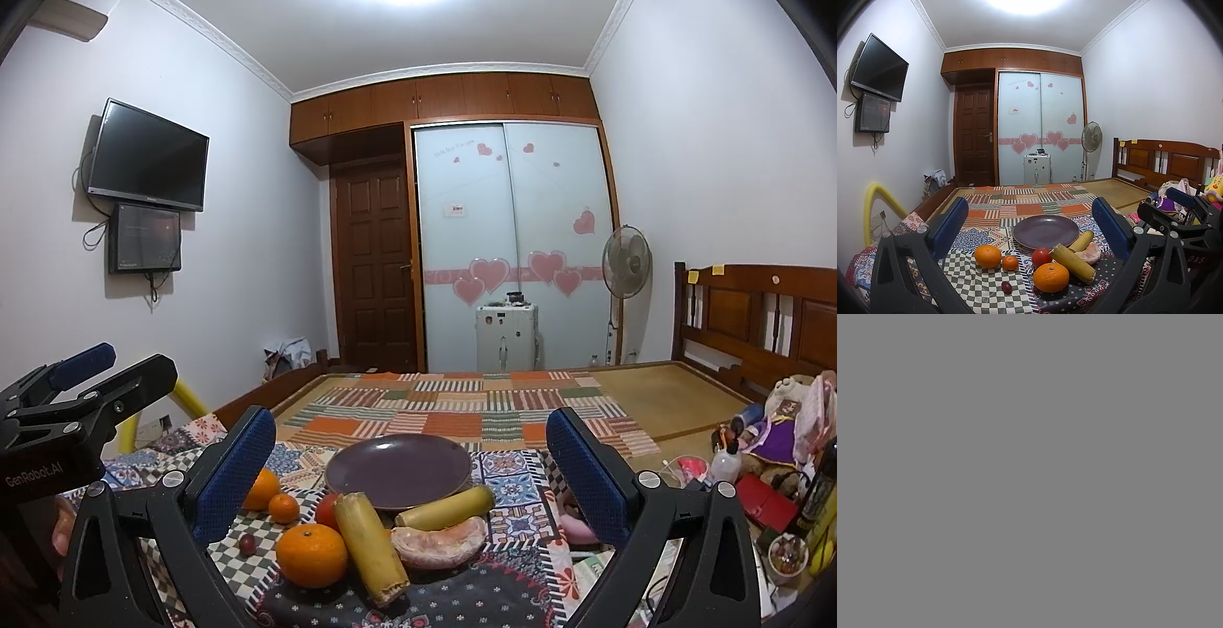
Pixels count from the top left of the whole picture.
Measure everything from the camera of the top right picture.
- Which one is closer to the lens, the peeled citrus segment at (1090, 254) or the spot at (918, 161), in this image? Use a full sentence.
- Looking at the peeled citrus segment at (1090, 254) and the spot at (918, 161), what sits nearer the lens is the peeled citrus segment at (1090, 254).
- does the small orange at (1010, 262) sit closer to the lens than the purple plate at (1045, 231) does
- yes
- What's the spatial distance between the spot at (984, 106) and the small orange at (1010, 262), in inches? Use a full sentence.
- In the real scene, the spot at (984, 106) and the small orange at (1010, 262) are separated by 113.9 in, point to point.
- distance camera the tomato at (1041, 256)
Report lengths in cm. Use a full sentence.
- Relative to the camera, the tomato at (1041, 256) sits at a depth of 26.3 cm.
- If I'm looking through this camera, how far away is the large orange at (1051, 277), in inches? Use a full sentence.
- From where the picture was taken, the large orange at (1051, 277) is about 7.5 in away.
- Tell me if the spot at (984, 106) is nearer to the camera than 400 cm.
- yes
